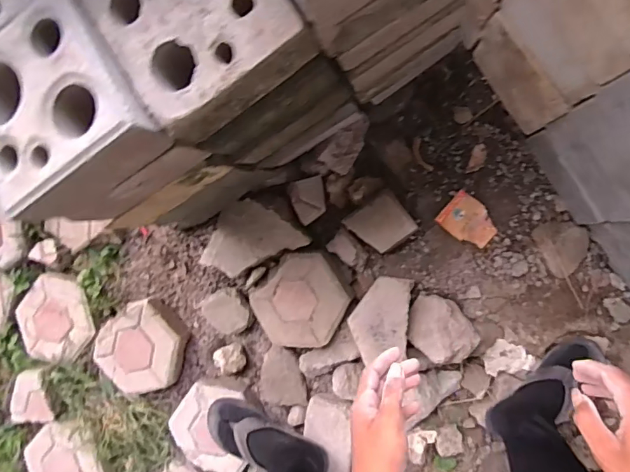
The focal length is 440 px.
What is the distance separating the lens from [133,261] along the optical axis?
108.0cm

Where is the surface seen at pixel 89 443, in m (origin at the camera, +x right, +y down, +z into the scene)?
(-0.531, 0.483, 1.110)

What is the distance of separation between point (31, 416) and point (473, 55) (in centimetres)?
130.6

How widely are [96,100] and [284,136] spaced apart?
294 millimetres

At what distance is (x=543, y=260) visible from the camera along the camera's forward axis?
2.939ft

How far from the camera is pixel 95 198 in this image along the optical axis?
0.583 meters

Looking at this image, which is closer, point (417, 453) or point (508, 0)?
point (508, 0)

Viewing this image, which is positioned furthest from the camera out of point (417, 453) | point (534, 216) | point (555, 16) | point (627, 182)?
point (417, 453)

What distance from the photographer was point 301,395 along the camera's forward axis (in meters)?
1.010

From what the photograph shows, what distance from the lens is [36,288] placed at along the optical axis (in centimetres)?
109.9

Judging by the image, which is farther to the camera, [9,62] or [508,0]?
[508,0]

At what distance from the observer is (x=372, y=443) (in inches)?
16.75

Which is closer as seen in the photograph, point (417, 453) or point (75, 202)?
point (75, 202)

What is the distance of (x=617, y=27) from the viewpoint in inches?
18.49

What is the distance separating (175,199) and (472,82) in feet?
2.071

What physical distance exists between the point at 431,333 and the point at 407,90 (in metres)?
0.494

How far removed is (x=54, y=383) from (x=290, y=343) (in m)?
0.597

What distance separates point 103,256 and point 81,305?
0.121 meters

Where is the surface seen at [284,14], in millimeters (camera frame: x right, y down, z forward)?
(-31, -229, 440)

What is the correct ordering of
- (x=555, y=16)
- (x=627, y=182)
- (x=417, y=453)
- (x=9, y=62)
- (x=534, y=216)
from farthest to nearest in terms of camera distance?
1. (x=417, y=453)
2. (x=534, y=216)
3. (x=627, y=182)
4. (x=555, y=16)
5. (x=9, y=62)

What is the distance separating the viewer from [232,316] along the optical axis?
3.275 ft

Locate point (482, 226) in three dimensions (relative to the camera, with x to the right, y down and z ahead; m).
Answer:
(0.347, -0.022, 0.913)

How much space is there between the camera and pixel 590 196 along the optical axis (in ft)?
2.519
